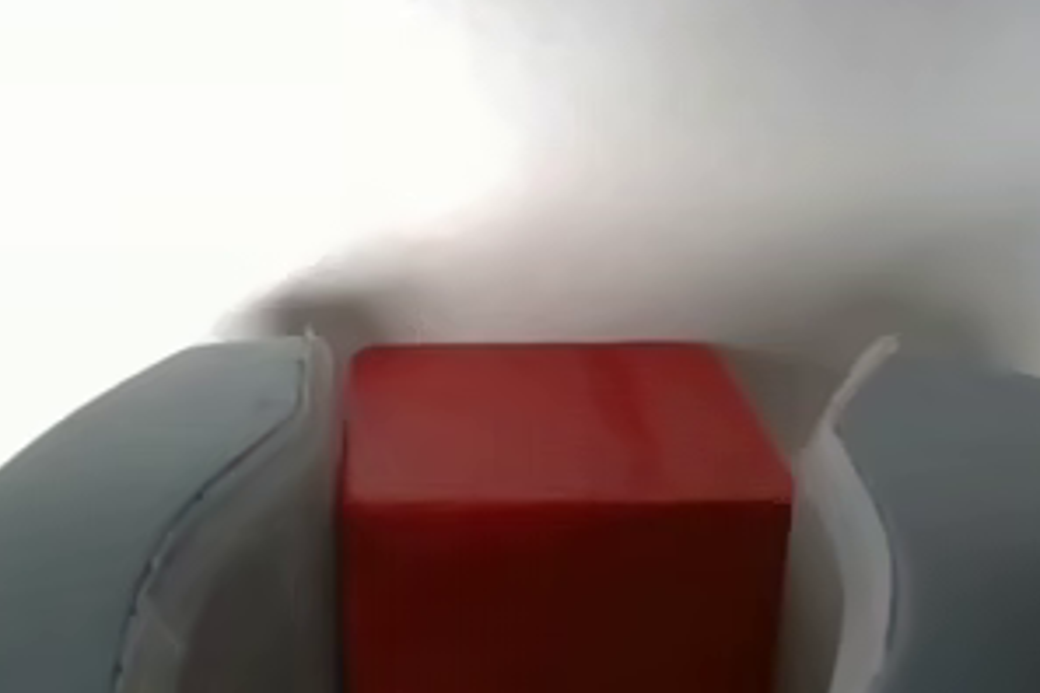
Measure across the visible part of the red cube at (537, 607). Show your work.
True span ≈ 3.6 cm
Endpoints: (344, 607), (779, 607)
Apparent span = 779 − 344 = 435 px
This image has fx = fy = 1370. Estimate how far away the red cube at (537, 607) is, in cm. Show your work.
Depth = focal length × true span ÷ apparent span = 1370 × 3.6 ÷ 435 = 11.3 cm
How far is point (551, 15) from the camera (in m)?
0.137
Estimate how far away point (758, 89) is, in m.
0.139
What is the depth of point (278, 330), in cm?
15.2
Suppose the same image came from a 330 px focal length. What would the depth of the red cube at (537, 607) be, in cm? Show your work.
Depth = focal length × true span ÷ apparent span = 330 × 3.6 ÷ 435 = 2.7 cm
